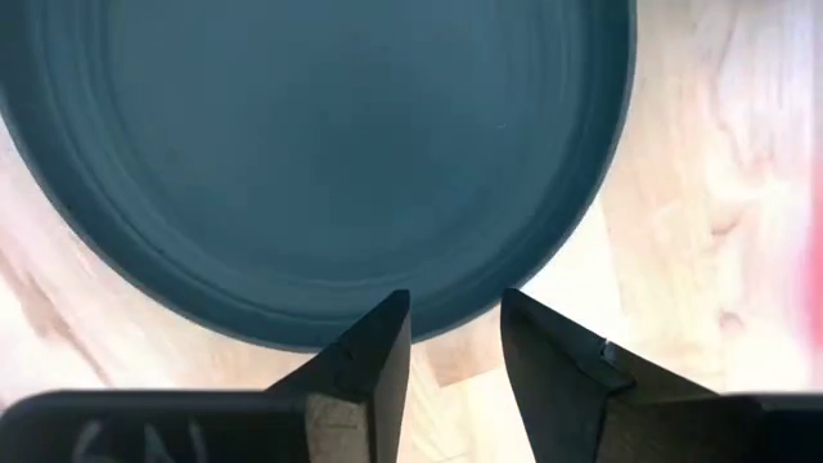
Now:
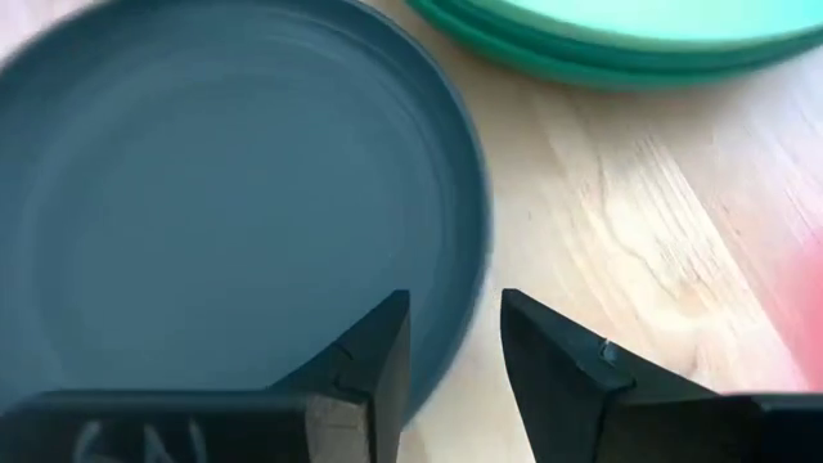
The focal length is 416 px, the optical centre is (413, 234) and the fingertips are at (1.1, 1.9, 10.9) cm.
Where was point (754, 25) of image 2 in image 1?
out of view
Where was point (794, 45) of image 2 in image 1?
out of view
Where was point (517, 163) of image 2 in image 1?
[648, 22]
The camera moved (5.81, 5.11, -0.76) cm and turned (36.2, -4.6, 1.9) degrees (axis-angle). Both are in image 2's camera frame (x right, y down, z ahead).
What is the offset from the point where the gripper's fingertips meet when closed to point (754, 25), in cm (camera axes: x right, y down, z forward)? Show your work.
Same point in image 1: out of view, so can't triangulate
Depth by eye ≈ 12.9 cm
Right of the camera ≈ 10.7 cm
Down from the camera ≈ -6.6 cm
Offset = (right, down, depth) − fingertips = (10.7, -6.6, 12.9) − (1.1, 1.9, 10.9) = (9.6, -8.5, 2.0) cm
Between the fingers? no
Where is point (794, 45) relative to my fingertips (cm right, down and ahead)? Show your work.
Same point in image 1: out of view, so can't triangulate
Depth by eye ≈ 13.5 cm
Right of the camera ≈ 12.5 cm
Down from the camera ≈ -6.2 cm
Offset = (right, down, depth) − fingertips = (12.5, -6.2, 13.5) − (1.1, 1.9, 10.9) = (11.4, -8.1, 2.6) cm
Between the fingers? no
